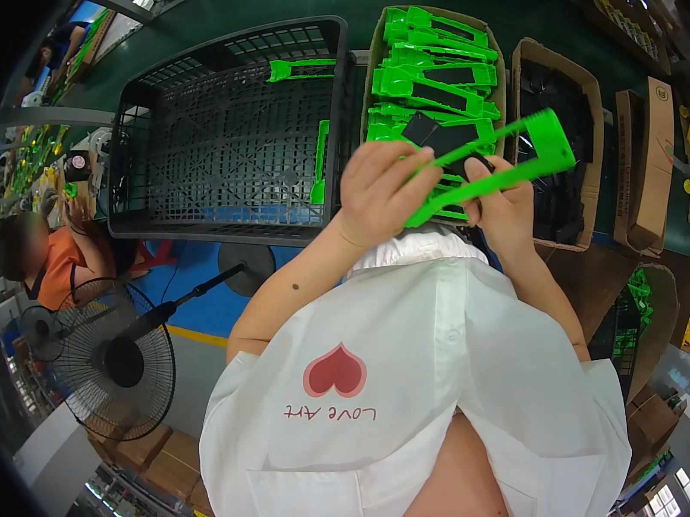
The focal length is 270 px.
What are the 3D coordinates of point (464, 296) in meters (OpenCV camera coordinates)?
(0.100, 0.031, 0.206)

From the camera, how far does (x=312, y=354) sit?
0.696 feet

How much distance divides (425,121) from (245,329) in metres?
0.30

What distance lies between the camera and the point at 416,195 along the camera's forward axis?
19.5 centimetres

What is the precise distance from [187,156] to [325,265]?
0.53 metres

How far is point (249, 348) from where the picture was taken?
28.1 centimetres

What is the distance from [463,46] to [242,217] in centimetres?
55.7

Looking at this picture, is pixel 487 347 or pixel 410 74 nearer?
pixel 487 347

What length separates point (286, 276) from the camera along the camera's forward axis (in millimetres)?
306

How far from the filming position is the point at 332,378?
0.600ft

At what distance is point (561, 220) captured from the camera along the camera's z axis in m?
0.39

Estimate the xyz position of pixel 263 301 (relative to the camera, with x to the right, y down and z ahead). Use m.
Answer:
(-0.099, 0.051, 0.310)

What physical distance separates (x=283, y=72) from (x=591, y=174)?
0.69m

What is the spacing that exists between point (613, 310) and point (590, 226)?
0.32m

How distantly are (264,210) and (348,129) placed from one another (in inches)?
9.36

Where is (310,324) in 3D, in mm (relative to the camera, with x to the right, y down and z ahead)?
(-32, 60, 239)

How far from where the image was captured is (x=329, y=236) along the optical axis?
286 millimetres

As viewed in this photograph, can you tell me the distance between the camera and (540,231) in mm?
418

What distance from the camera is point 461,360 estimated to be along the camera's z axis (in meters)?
0.17
